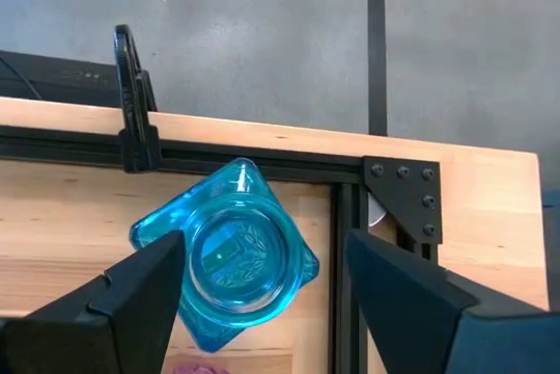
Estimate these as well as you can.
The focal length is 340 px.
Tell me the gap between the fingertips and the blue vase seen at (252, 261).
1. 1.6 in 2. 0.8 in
2. 0.8 in
